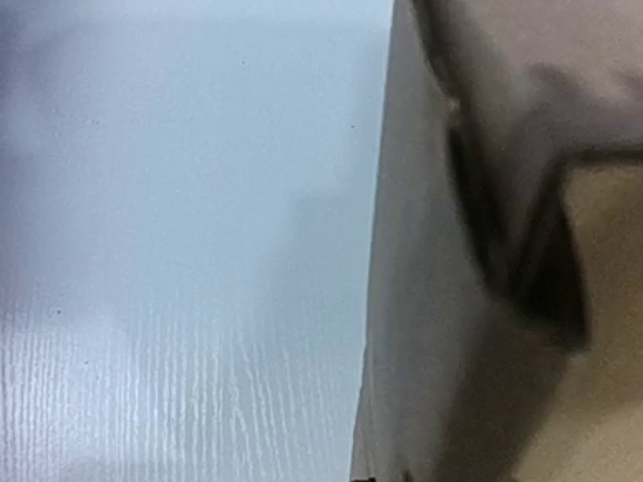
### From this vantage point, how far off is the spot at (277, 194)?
Roughly 32.3 centimeters from the viewpoint.

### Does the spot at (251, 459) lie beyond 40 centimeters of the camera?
Nope

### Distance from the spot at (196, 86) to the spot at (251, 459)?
My estimate is 21.6 centimeters.

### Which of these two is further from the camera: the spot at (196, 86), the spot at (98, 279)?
The spot at (196, 86), I'd say.

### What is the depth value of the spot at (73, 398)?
I'd estimate 25.8 centimeters.

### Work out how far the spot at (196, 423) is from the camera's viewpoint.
26.9 centimeters, roughly.

